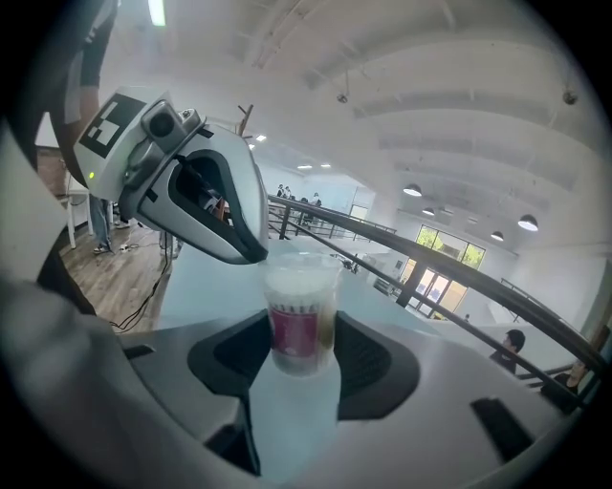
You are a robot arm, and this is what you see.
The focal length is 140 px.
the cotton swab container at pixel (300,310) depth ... 7.3 centimeters
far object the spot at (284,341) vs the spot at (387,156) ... The spot at (387,156)
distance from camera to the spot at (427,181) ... 405.3 centimeters
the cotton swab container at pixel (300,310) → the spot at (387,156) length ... 573.9 centimeters
